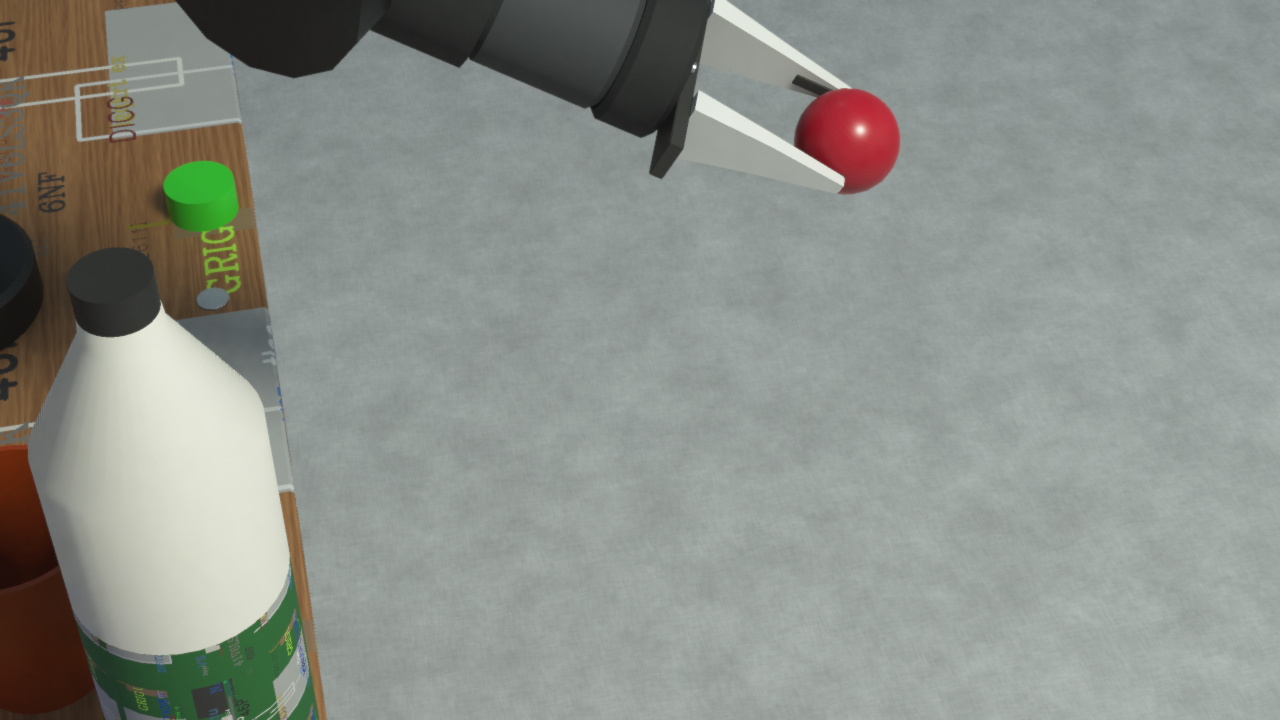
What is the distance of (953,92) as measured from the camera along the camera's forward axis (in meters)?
2.520

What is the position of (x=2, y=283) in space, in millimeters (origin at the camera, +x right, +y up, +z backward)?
(-353, 42, -1123)

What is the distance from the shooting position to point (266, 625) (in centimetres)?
80.2

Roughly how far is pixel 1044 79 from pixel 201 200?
5.141 feet

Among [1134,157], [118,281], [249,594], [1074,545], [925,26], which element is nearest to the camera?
[118,281]

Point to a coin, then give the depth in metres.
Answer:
(212, 299), 1.163 metres

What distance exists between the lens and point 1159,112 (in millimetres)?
2490

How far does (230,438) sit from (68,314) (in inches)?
17.85

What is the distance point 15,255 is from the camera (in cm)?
114.0

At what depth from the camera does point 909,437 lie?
2082 millimetres

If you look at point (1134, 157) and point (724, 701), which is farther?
point (1134, 157)

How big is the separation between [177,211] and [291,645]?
0.447 meters

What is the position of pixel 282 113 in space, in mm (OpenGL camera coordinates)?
(-439, 303, -2488)

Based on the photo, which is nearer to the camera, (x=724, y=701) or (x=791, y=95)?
(x=724, y=701)

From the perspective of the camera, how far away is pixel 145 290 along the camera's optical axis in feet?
2.307

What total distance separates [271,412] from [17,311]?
0.159m

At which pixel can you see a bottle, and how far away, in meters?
(166, 513), 0.730 meters

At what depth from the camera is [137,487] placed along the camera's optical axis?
28.58 inches

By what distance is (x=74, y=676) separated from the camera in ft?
3.094
